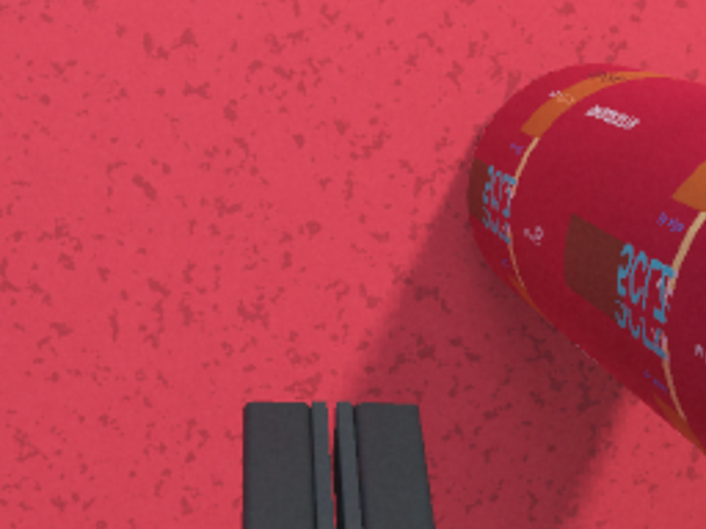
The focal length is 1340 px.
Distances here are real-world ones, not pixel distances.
Going straight from the spot at <445, 235> to the spot at <415, 249> covers 0.7 centimetres.
From the viewpoint of this photo, the spot at <693, 147> is 19.7 centimetres away.
The z-distance from the camera to the spot at <630, 378> is 20.6 centimetres.
